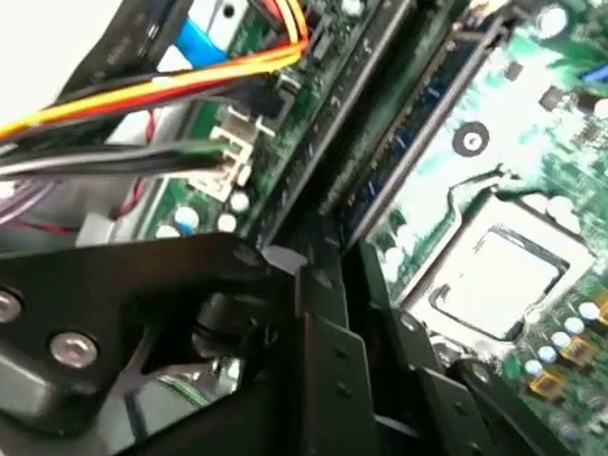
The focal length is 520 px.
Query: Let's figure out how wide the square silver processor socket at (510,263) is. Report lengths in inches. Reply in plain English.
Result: From the image, the width of the square silver processor socket at (510,263) is estimated at 2 in.
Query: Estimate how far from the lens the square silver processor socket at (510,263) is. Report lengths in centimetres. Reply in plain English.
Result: The z-distance from the camera to the square silver processor socket at (510,263) is 18 cm.
